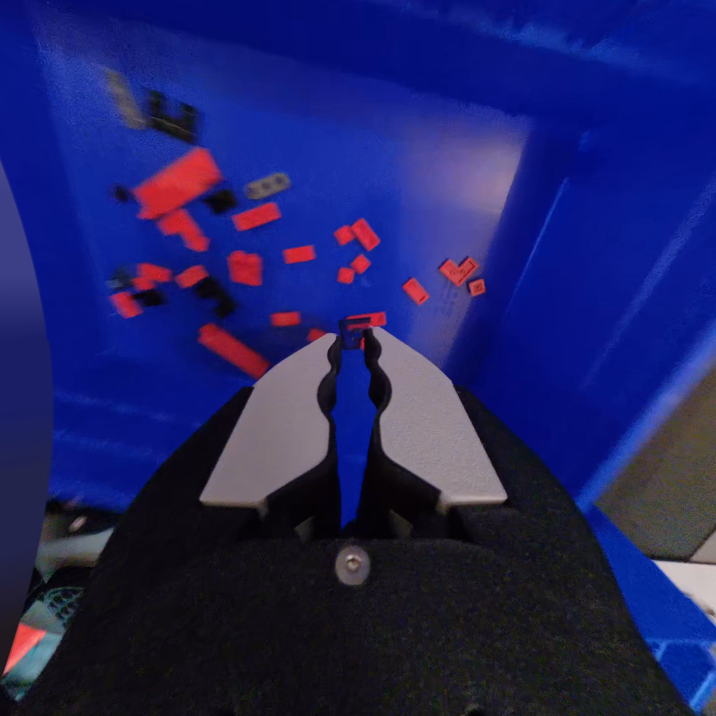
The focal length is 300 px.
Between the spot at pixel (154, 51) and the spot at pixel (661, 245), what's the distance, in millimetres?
231 millimetres
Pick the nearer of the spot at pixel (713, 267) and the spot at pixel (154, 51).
the spot at pixel (713, 267)
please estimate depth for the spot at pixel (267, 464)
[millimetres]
71 millimetres
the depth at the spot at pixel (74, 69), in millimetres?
148 millimetres
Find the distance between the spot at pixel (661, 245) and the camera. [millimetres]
102 millimetres
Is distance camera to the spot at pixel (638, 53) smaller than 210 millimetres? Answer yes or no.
yes
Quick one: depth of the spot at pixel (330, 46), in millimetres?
125 millimetres
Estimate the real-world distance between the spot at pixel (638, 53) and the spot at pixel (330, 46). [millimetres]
110 millimetres
